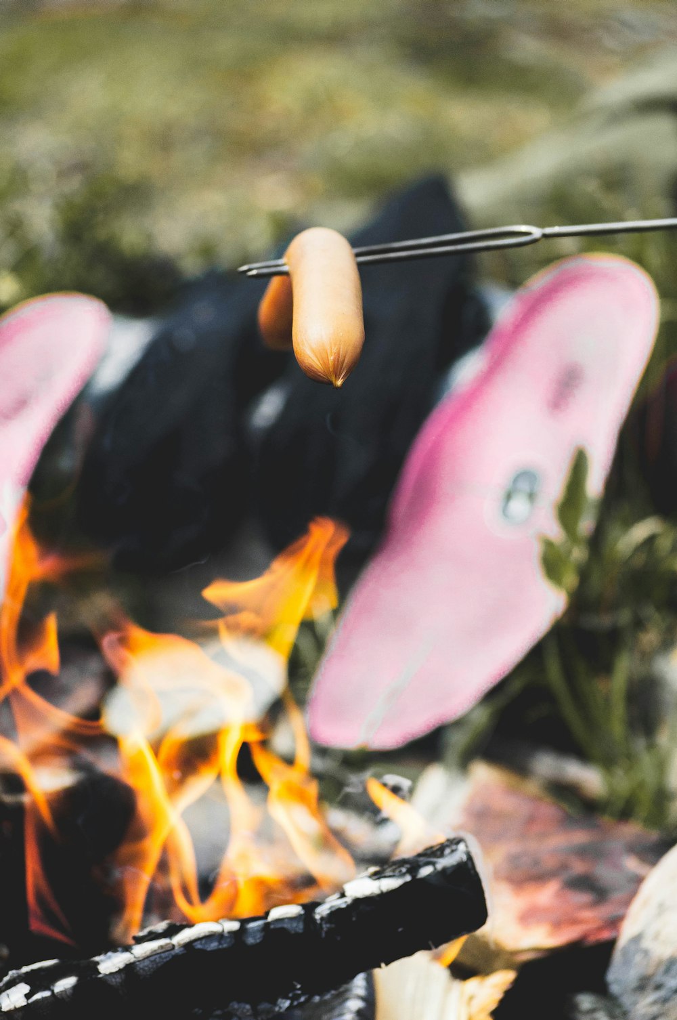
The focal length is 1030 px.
What margin of depth does point <361, 562> have over point <630, 794>? Measure in centimetres. Format: JSON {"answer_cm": 12.4}
Give me the depth of the green leaf at pixel <574, 497>. Measure in centimetres. Format: JSON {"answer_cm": 50.0}
quick q: point <4, 385> under 40 cm from the cam? Format: JSON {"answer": false}
If I'm looking through this camera, how far away is point <211, 494>? Measure in centimetres. Format: JSON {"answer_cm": 58.0}
Length of the straight line joining point <630, 794> and the green leaf at pixel <574, 497>? Measure in centimetres. Format: JSON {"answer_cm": 14.1}
